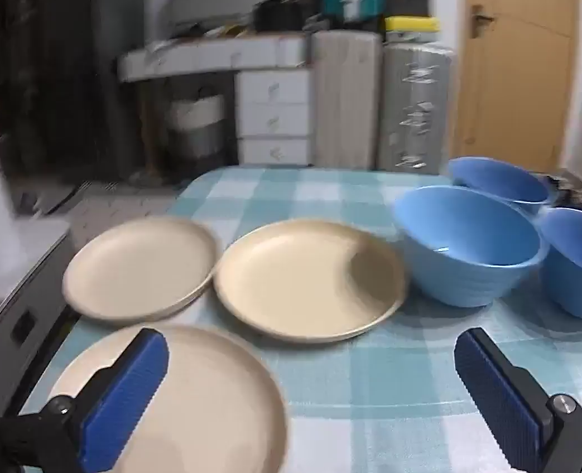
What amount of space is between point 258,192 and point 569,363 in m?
0.583

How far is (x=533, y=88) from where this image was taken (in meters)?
1.663

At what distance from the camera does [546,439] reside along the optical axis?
50mm

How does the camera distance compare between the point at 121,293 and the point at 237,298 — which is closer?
the point at 237,298

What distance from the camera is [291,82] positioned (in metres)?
1.471

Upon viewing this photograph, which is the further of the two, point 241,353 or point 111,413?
point 241,353

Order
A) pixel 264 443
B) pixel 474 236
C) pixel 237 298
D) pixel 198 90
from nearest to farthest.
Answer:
pixel 264 443, pixel 237 298, pixel 474 236, pixel 198 90

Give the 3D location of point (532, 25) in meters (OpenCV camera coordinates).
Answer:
(1.512, -1.350, 1.462)

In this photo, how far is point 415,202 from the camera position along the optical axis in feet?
1.199

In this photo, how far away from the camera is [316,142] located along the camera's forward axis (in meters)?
1.589

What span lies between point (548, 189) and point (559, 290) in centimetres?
20.8

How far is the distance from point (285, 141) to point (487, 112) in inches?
51.90

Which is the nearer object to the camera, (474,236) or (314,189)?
(474,236)

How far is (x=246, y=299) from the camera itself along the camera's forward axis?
1.152ft

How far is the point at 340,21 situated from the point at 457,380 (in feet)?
5.086

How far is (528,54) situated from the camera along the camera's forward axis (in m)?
1.566

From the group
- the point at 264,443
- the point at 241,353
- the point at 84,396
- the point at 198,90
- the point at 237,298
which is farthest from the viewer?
the point at 198,90

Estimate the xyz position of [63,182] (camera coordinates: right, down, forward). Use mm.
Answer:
(-1489, -340, 1864)

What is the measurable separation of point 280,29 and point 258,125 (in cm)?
48.4

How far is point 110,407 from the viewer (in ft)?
0.228

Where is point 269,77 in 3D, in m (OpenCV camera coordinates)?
(-0.106, -0.735, 1.466)

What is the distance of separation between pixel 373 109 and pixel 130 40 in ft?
4.736

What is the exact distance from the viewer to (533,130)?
179.8 cm
